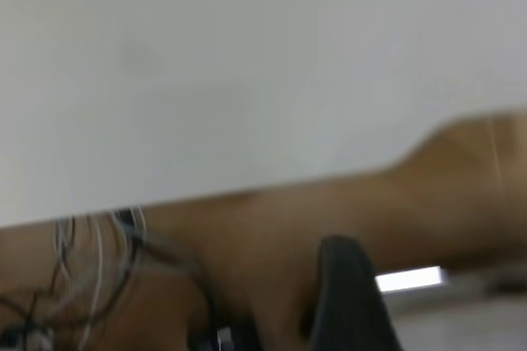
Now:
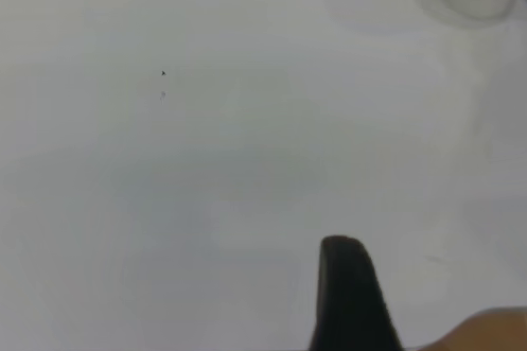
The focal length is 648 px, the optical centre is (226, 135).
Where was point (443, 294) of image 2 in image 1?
[403, 109]
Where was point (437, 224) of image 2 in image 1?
[396, 33]
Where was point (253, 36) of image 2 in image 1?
out of view
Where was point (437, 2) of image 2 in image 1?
out of view
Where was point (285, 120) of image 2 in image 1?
out of view
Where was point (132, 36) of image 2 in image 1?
out of view
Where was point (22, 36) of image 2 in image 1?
out of view
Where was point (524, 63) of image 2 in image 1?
out of view
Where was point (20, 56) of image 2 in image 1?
out of view
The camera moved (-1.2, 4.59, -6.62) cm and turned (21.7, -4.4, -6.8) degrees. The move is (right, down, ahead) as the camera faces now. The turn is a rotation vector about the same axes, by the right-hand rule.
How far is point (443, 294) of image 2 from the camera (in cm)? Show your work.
Same point in image 1: (403, 109)
Lens distortion: small
Without the rotation = (403, 109) rotated by (-21.7, 4.4, 6.8) degrees = (459, 393)
Shift in y = 393 - 294 = 99 px
Pixels from centre = 393 - 135 = 258 px
Depth = (focal length × move down - pixels from centre × move ahead) / shift = (648 × 4.59 - 258 × (-6.62)) / 99 = (2974.32 - (-1707.96)) / 99 = 4682.28 / 99 = 47.3 cm
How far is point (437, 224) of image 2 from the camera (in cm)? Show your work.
Same point in image 1: (396, 33)
Lens distortion: small
Without the rotation = (396, 33) rotated by (-21.7, 4.4, 6.8) degrees = (451, 307)
Shift in y = 307 - 224 = 83 px
Pixels from centre = 307 - 135 = 172 px
Depth = (focal length × move down - pixels from centre × move ahead) / shift = (648 × 4.59 - 172 × (-6.62)) / 83 = (2974.32 - (-1138.64)) / 83 = 4112.96 / 83 = 49.6 cm
